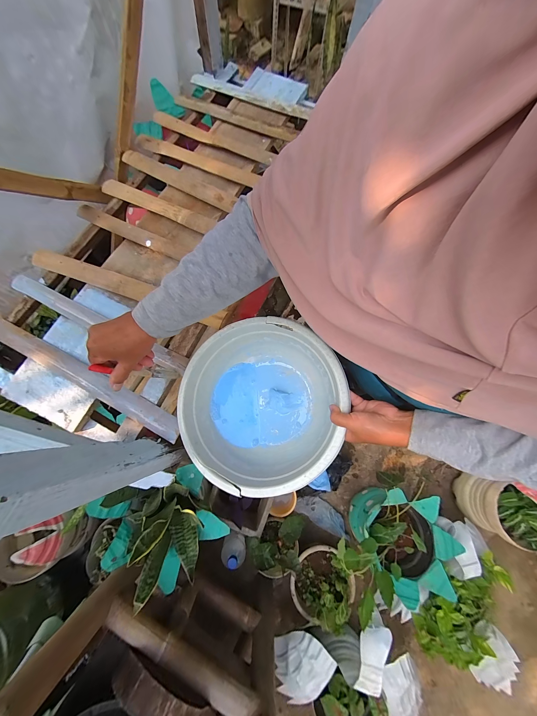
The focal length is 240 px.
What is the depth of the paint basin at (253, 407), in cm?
46.9
